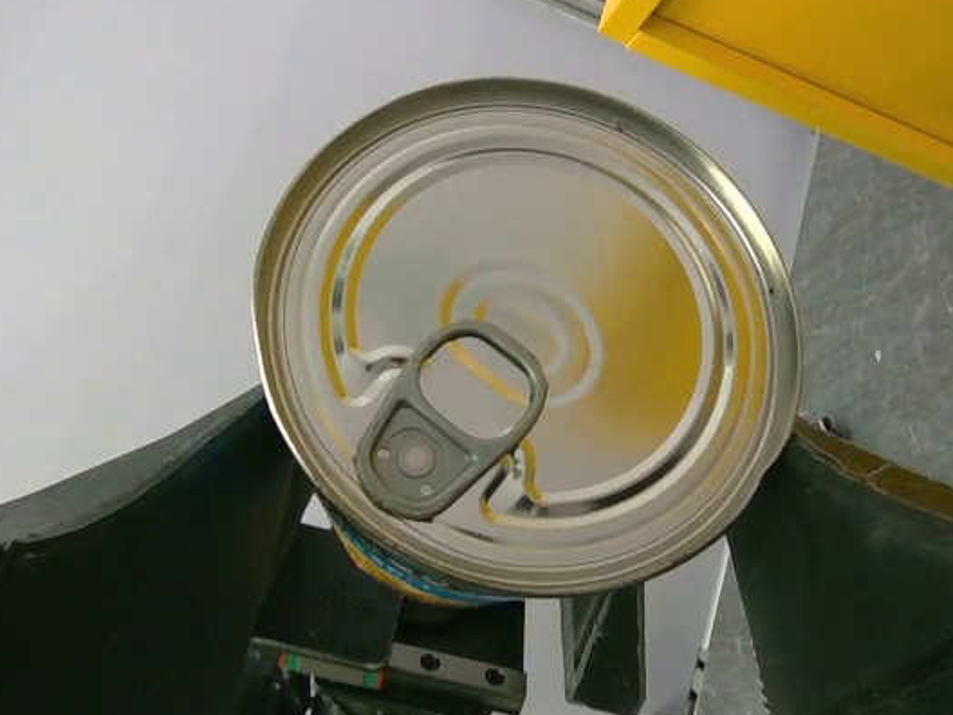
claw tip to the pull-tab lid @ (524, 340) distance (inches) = 1.6
